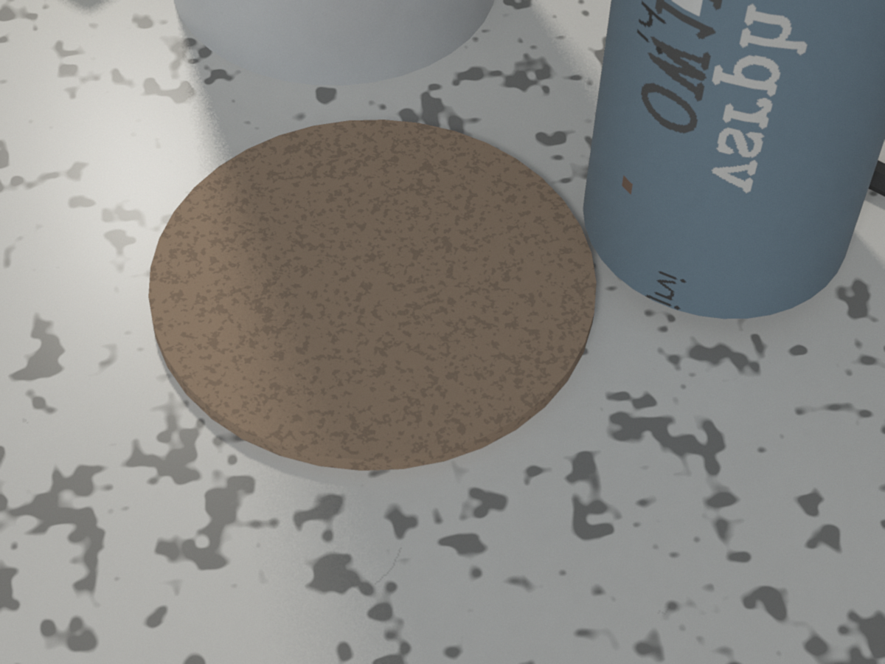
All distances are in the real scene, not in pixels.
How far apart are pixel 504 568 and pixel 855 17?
0.12 m

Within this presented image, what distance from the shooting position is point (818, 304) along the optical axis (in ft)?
1.19

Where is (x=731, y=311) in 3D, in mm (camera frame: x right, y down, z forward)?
(63, -4, 349)

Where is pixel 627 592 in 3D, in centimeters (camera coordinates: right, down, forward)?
(3.6, 5.1, 31.4)

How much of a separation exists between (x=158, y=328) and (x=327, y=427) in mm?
46

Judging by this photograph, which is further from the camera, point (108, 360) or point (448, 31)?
point (448, 31)

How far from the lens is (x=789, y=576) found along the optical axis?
0.32m

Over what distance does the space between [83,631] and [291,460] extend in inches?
2.16

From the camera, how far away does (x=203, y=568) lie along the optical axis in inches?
12.40

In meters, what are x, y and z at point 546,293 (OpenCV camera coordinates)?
(0.023, -0.009, 0.357)

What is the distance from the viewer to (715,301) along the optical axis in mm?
347

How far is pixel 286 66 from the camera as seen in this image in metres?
0.40

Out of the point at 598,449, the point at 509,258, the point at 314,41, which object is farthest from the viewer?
the point at 314,41

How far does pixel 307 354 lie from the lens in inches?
13.55

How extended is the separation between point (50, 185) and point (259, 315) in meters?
0.07

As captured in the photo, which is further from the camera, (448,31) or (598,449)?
(448,31)

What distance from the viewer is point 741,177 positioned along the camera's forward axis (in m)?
0.32

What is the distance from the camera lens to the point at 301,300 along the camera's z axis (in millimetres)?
353

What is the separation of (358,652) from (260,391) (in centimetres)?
6.3

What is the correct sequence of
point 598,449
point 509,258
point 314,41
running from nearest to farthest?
1. point 598,449
2. point 509,258
3. point 314,41

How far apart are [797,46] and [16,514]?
0.18m

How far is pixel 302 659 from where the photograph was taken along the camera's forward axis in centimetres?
30.3

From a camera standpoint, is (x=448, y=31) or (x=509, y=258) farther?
(x=448, y=31)
